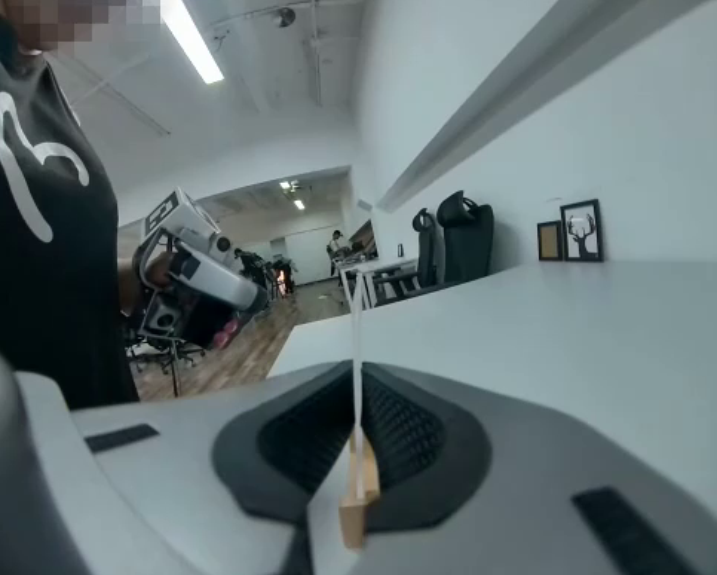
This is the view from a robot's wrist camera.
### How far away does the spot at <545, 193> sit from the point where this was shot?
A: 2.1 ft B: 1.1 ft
A

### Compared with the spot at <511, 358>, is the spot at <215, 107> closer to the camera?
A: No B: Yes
A

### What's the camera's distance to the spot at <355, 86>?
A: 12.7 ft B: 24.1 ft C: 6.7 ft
C

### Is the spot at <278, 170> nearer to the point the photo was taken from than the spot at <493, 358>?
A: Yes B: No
B

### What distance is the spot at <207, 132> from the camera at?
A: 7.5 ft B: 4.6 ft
A

